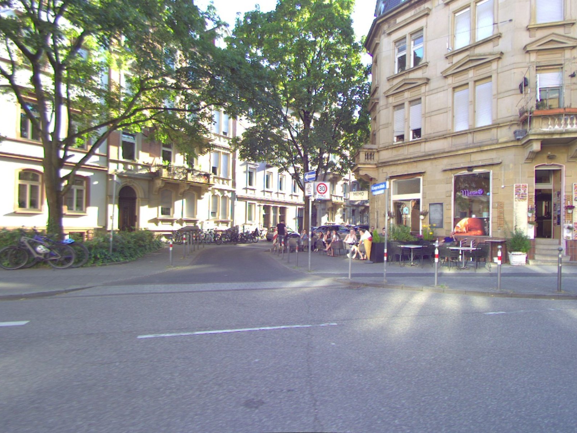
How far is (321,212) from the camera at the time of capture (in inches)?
1826

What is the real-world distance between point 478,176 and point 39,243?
1874 centimetres

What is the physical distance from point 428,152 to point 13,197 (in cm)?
2210

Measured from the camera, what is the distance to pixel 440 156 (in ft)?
54.3

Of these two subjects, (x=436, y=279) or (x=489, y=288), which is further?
(x=436, y=279)

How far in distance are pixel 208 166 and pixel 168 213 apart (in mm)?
5553

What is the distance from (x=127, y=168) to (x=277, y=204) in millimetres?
17283

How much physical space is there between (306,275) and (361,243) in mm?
4839

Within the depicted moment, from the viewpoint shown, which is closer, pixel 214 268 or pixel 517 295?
pixel 517 295

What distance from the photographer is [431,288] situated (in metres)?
8.81

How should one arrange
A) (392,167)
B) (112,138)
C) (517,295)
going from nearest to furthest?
1. (517,295)
2. (392,167)
3. (112,138)

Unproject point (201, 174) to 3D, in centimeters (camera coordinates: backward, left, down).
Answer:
(-2971, 717, -330)

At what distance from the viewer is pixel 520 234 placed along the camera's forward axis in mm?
13389

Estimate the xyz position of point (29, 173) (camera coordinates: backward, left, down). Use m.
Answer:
(-21.33, 15.02, -2.40)

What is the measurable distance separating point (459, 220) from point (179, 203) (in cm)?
2101

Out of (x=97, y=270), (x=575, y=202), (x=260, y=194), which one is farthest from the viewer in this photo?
(x=260, y=194)

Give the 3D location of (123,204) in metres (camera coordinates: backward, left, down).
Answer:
(-25.42, 11.49, -0.83)

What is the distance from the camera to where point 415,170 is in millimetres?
17577

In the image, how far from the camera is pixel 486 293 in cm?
830

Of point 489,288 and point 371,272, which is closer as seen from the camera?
point 489,288

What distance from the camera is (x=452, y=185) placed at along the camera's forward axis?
16465mm

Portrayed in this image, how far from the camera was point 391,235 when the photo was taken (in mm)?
14916

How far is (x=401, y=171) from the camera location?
18136mm
